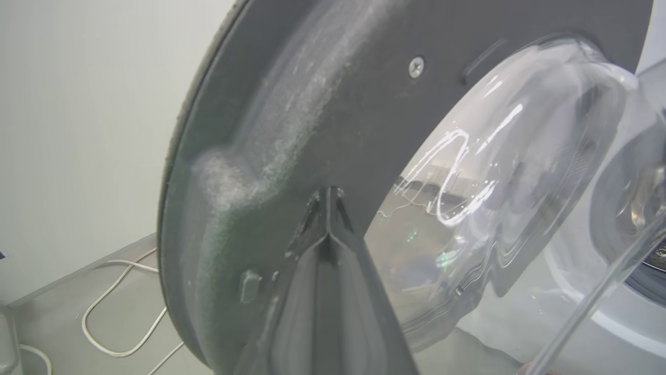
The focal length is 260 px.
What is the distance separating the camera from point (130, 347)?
0.577 metres

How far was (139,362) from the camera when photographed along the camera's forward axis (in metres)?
0.545

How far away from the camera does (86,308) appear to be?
2.178 ft

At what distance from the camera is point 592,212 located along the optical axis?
14.57 inches

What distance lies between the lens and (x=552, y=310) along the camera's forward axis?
43.0 cm

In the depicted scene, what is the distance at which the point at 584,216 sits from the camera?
375 mm

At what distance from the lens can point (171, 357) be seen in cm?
55.2
